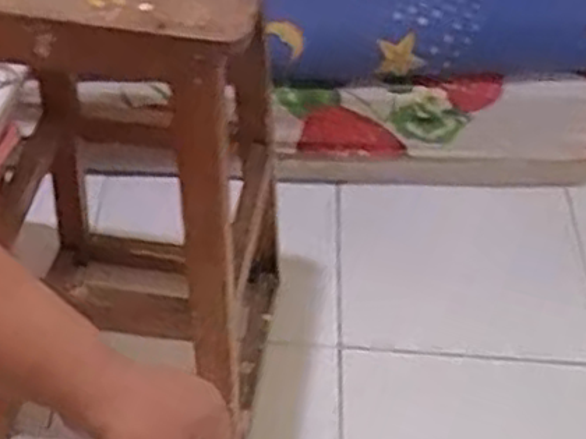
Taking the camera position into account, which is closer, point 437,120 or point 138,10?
point 138,10

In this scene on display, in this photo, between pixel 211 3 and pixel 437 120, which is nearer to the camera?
pixel 211 3

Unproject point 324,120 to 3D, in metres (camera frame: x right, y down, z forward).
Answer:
(0.046, -0.147, 1.318)

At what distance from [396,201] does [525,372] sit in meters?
0.35

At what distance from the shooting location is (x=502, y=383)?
4.248ft

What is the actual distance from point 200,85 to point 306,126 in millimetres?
649

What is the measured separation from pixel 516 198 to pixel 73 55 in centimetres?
93.8

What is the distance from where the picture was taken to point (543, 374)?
4.219 ft

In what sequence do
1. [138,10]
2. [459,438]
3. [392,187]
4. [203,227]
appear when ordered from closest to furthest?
[138,10] < [203,227] < [459,438] < [392,187]

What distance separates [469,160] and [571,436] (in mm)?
434

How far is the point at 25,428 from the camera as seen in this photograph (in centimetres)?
110.6

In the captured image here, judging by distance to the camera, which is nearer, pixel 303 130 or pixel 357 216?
pixel 303 130

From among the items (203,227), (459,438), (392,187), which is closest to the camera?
(203,227)

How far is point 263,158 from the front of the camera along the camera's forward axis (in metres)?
1.04

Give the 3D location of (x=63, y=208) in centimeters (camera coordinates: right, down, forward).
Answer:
(-32.4, -1.6, 124.0)

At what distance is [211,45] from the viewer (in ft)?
2.18

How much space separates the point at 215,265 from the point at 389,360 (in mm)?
541

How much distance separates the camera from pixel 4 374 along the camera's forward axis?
0.45 m

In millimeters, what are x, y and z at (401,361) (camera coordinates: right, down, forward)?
(153, 202, 1279)

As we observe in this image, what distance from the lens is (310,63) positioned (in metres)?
1.53

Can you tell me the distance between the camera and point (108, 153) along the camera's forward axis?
1.35 meters

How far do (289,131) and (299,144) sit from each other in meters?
0.03

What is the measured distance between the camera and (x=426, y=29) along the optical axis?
1.23m
